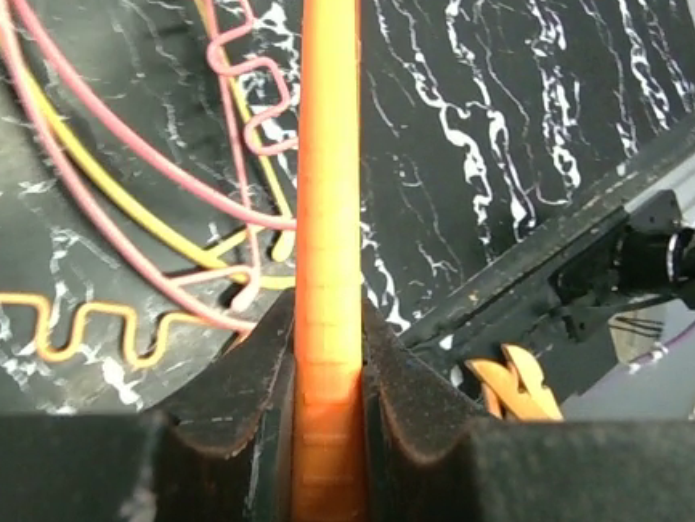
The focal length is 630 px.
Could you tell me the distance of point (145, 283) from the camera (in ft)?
1.223

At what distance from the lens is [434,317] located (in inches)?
19.39

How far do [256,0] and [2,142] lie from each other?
0.598 ft

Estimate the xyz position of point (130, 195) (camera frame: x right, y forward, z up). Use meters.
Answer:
(-0.128, 0.367, 0.039)

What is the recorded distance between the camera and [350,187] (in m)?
0.113

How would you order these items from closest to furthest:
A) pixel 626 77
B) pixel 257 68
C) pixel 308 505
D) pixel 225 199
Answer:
pixel 308 505 → pixel 225 199 → pixel 257 68 → pixel 626 77

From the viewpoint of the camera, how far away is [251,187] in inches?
16.04

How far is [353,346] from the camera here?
106mm

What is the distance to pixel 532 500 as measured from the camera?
32 millimetres

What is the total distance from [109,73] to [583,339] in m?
0.451

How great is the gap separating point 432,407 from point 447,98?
443 millimetres

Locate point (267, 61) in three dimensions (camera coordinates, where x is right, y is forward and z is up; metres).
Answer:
(-0.053, 0.411, 0.132)

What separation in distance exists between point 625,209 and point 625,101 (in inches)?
4.18

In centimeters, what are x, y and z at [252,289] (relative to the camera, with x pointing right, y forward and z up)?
(-6.1, 40.5, -1.8)

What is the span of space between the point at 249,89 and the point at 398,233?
5.98 inches

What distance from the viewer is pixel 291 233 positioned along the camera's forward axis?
1.381 ft

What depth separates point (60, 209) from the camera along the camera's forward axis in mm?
347

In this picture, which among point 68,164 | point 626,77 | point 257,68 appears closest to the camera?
point 68,164

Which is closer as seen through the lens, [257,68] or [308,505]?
[308,505]

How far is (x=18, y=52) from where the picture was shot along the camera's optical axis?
1.044 feet

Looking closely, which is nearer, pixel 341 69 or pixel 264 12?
pixel 341 69

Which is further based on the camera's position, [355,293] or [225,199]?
[225,199]
